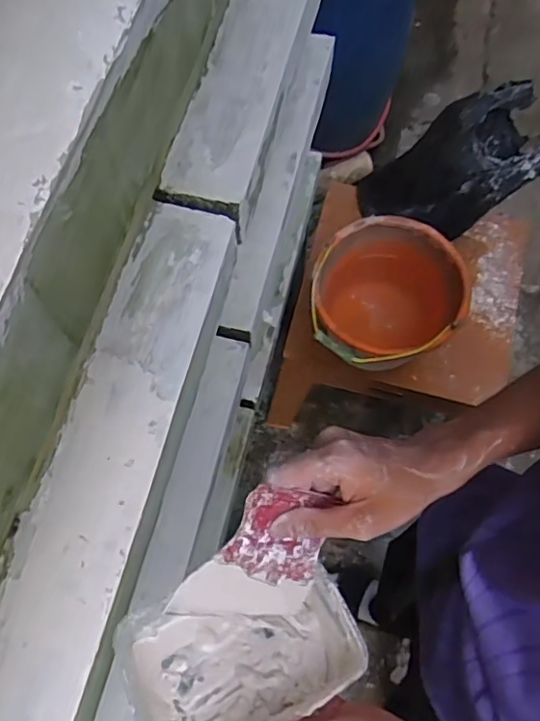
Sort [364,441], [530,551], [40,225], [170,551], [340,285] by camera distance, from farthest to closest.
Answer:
1. [340,285]
2. [170,551]
3. [530,551]
4. [364,441]
5. [40,225]

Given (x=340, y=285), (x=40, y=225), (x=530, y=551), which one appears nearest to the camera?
(x=40, y=225)

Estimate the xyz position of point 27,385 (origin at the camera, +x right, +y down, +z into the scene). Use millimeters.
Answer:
(-98, 10, 234)

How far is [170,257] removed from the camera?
54.2cm

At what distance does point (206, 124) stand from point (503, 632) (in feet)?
1.750

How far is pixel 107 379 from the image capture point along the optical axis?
0.496 metres

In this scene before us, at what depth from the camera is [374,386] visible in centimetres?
120.0

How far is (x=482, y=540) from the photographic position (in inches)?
19.18

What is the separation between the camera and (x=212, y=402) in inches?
30.47

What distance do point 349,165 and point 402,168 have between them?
711 mm

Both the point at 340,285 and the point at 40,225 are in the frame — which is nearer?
the point at 40,225

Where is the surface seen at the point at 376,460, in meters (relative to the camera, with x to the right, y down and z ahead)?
(0.071, 0.067, 0.384)

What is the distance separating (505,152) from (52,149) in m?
1.077

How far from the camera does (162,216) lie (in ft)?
1.845

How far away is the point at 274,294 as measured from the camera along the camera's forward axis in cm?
115.8

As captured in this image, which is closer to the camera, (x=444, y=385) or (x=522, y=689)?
(x=522, y=689)

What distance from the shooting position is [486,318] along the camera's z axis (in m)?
1.203

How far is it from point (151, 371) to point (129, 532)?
0.442ft

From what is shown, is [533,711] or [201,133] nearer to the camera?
[533,711]

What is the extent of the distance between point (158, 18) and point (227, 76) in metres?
0.371

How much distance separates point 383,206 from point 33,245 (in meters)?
1.125

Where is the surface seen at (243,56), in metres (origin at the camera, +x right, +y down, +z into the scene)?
(-0.029, -0.336, 0.651)

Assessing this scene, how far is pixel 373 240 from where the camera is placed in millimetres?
1090
